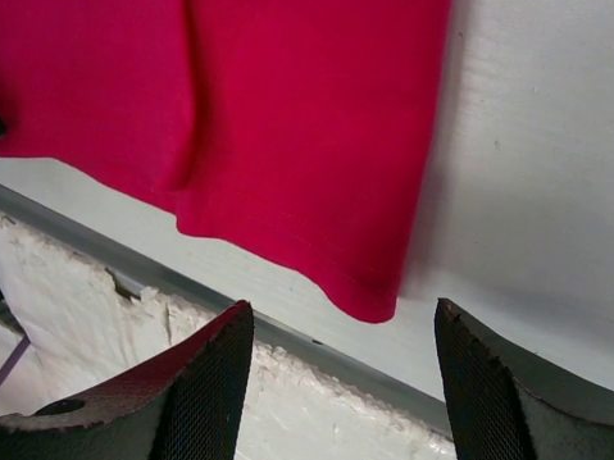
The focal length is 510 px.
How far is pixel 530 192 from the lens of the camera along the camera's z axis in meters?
0.138

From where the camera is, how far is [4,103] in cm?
24.1

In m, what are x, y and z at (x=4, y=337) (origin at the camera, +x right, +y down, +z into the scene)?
(-0.245, 0.088, 0.426)

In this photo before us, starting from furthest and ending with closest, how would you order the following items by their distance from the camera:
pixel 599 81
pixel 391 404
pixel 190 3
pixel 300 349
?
pixel 300 349 > pixel 391 404 > pixel 190 3 > pixel 599 81

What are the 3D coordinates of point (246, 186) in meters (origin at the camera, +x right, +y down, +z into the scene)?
(-0.021, -0.016, 0.186)

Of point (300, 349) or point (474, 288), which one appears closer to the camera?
point (474, 288)

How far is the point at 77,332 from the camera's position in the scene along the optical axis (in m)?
0.328

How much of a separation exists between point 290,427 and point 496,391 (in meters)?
0.171

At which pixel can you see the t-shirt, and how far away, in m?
(289, 92), 0.162 m

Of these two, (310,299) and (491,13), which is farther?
(310,299)

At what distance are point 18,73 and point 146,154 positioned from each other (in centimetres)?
8.2

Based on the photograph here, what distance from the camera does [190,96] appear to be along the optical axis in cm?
17.8

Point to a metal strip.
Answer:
(83, 246)

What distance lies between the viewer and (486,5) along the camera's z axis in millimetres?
125

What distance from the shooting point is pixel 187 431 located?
8.8cm

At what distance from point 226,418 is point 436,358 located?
0.312 ft

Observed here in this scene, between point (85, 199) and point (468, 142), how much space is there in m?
0.207

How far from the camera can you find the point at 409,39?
13.4 cm

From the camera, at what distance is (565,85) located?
122 mm
